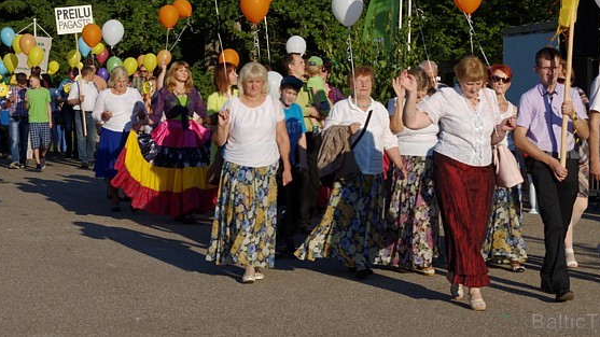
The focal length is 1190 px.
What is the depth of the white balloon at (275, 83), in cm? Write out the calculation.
Edges: (275, 71), (275, 99)
Physical size ≈ 35.4 cm
Apparent size = 99 − 71 = 28 px
Distance = focal length × physical size ÷ apparent size = 1190 × 35.4 ÷ 28 = 1504.5 cm
